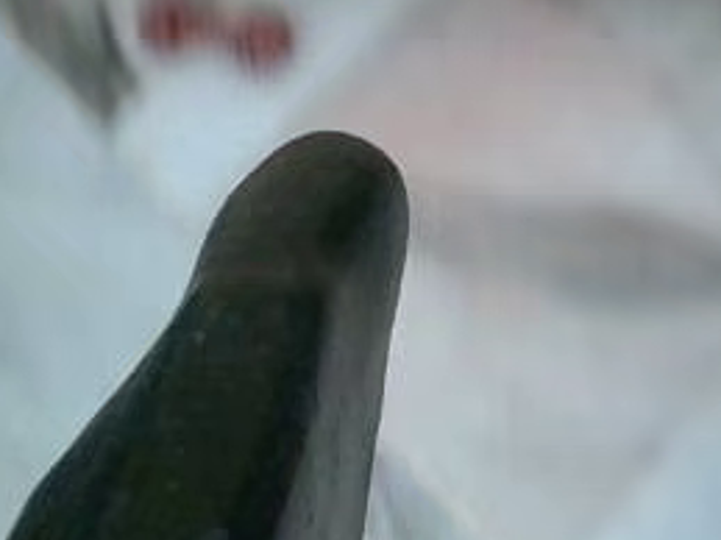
[INFO] closer one (point column 627, row 201, point column 341, row 173): point column 341, row 173
[INFO] direct distance point column 45, row 196–point column 505, row 70 (inches): 13
[INFO] point column 374, row 237 camera depth (inches): 4
[INFO] distance from camera to point column 45, row 196 (inches): 32
